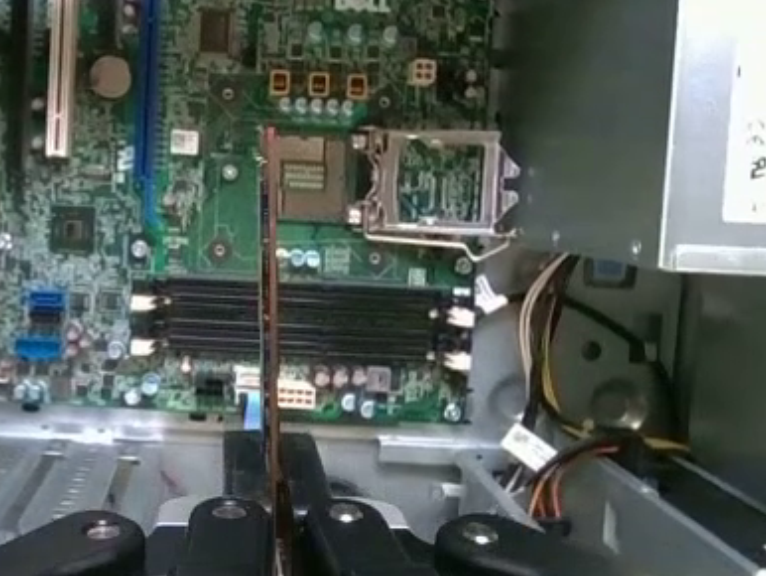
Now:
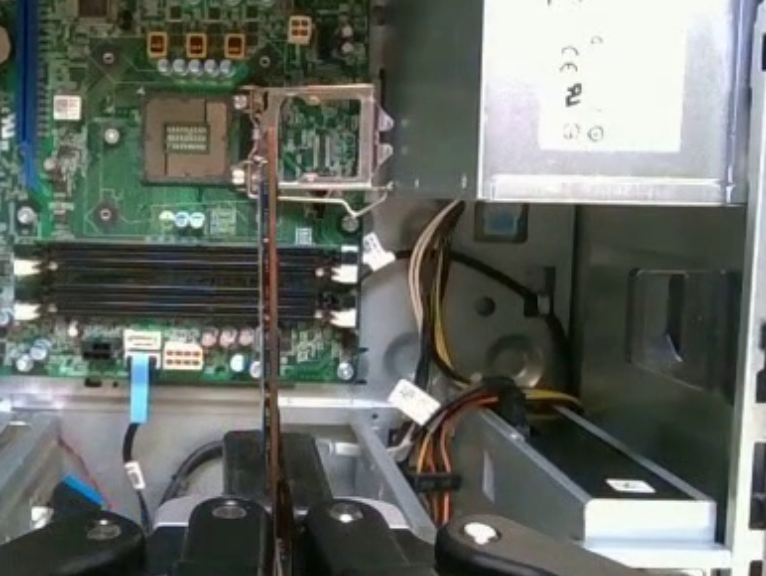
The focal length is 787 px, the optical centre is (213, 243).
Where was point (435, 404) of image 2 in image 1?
[551, 450]
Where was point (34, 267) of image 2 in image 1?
[151, 302]
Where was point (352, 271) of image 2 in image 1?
[468, 315]
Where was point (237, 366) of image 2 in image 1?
[348, 405]
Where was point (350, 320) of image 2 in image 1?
[464, 363]
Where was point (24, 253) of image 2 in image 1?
[141, 287]
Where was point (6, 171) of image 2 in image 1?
[121, 204]
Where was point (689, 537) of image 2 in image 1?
out of view
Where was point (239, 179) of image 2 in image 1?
[355, 219]
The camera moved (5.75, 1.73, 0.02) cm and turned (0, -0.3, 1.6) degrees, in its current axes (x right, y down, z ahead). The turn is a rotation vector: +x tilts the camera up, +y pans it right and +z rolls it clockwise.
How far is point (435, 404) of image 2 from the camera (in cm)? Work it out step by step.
Match in image 1: (551, 450)
Lens distortion: small
Without the rotation = (551, 450) rotated by (0, 0.3, -1.6) degrees = (562, 441)
Disparity in x = 562 - 435 = 127 px
Pixels from centre = 562 - 213 = 349 px
Depth = (focal length * move right - pixels from centre * move ahead) / disparity = (787 * 5.75 - 349 * 0.02) / 127 = (4525.25 - 6.98) / 127 = 4518.27 / 127 = 35.6 cm
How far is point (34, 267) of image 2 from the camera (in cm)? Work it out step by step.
Match in image 1: (151, 302)
Lens distortion: small
Without the rotation = (151, 302) rotated by (0, 0.3, -1.6) degrees = (157, 304)
Disparity in x = 157 - 34 = 123 px
Pixels from centre = 157 - 213 = -56 px
Depth = (focal length * move right - pixels from centre * move ahead) / disparity = (787 * 5.75 - (-56) * 0.02) / 123 = (4525.25 - (-1.12)) / 123 = 4526.37 / 123 = 36.8 cm
